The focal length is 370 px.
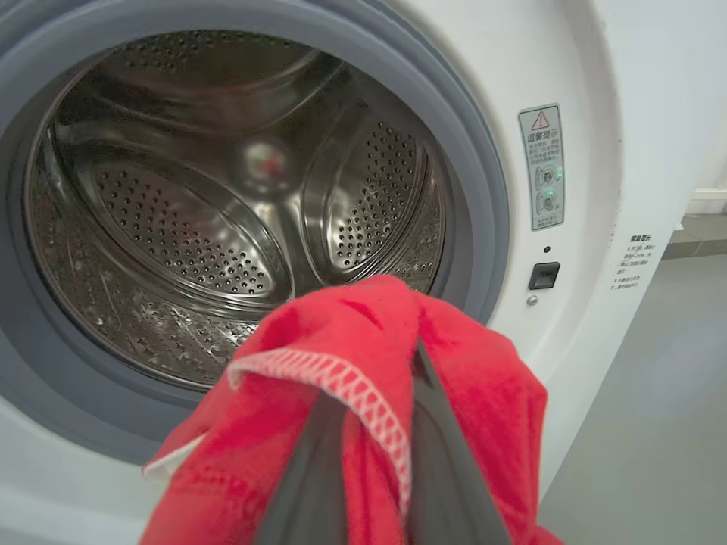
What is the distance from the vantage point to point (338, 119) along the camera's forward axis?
441mm

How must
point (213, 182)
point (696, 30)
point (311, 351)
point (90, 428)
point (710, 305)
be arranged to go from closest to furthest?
point (311, 351)
point (696, 30)
point (90, 428)
point (213, 182)
point (710, 305)

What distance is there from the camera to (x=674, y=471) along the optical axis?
1.823ft

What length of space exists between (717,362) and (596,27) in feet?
3.226

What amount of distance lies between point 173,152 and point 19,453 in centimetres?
32.5

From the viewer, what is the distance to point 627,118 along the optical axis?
0.182m

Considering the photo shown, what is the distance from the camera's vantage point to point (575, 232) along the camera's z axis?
23.6 centimetres

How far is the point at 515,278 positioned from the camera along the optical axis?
0.247 metres

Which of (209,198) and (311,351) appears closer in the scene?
(311,351)

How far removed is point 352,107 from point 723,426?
865 millimetres

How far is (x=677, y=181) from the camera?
21.4 centimetres

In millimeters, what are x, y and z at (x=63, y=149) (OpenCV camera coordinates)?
(-308, -127, 387)

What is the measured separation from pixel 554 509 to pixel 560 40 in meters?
0.603

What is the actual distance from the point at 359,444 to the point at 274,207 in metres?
0.460

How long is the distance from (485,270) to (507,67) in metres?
0.118

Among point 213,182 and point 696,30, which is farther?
point 213,182

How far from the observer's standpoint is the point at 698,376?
730 millimetres

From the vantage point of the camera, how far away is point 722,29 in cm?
16.7

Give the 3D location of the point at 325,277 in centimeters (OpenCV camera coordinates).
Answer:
(-5.6, 0.8, 55.7)

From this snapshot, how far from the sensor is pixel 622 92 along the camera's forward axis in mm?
174

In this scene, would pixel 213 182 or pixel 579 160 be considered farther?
pixel 213 182

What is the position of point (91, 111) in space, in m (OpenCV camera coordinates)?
(-0.276, -0.164, 0.379)

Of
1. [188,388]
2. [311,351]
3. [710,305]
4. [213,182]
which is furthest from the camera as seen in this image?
[710,305]
